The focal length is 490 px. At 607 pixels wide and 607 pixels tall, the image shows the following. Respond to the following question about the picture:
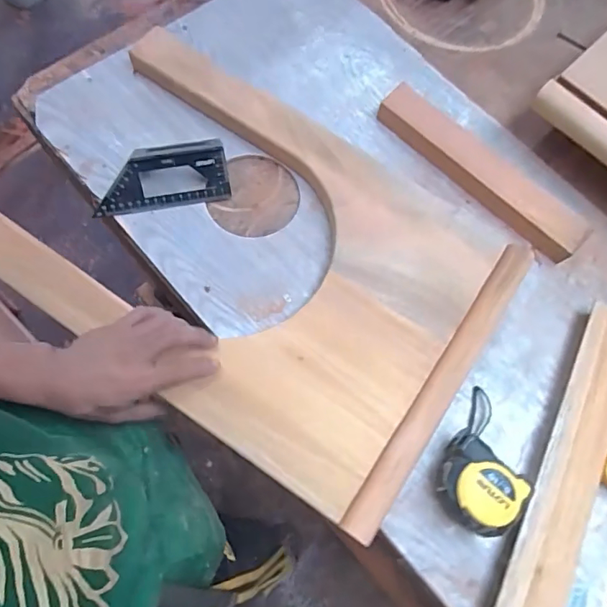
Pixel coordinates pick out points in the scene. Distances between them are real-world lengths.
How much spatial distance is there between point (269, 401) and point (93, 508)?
18.7 cm

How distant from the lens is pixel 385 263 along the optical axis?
0.552m

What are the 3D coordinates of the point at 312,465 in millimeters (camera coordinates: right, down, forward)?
(9, 159, 477)

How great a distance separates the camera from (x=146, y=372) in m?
0.463

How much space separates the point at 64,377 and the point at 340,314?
27.9 centimetres

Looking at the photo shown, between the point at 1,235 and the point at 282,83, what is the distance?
0.409 metres

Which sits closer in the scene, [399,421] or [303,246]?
[399,421]

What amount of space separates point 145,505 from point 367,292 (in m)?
0.310

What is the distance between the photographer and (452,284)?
0.550 metres

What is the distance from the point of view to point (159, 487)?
1.616ft

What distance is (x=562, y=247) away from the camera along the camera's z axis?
23.18 inches

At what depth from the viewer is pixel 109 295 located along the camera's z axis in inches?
20.41

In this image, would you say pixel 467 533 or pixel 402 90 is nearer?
pixel 467 533

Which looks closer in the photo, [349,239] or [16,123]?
[349,239]

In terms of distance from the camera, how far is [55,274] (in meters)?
0.526

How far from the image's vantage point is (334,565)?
118.4cm

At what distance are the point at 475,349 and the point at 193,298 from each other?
32.2cm

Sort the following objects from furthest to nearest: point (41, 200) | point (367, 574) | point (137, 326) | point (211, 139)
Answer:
point (41, 200) > point (367, 574) > point (211, 139) > point (137, 326)

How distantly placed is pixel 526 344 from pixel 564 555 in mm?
226

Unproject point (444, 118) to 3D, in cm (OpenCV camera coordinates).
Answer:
(19.0, -24.8, 66.9)

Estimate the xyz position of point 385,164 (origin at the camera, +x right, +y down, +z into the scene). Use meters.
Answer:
(0.103, -0.174, 0.621)

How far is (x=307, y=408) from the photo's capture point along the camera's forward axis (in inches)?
19.66

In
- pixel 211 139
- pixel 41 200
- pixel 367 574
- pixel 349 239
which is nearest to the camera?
pixel 349 239
